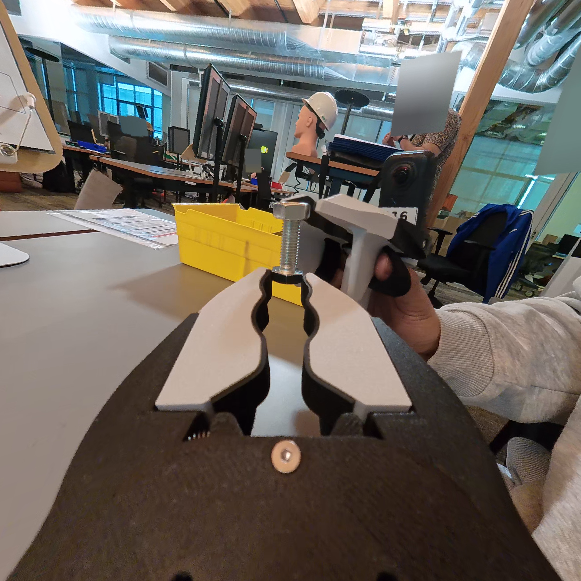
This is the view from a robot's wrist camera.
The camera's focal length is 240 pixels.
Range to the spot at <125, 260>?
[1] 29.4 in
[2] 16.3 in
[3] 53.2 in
2
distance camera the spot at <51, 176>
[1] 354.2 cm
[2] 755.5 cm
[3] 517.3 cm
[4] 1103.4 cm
1
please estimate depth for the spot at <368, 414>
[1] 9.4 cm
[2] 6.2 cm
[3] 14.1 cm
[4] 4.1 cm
2
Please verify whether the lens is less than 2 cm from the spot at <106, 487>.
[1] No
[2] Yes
1
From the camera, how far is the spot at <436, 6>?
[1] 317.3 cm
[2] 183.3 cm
1
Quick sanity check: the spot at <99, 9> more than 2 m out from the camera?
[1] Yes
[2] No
1
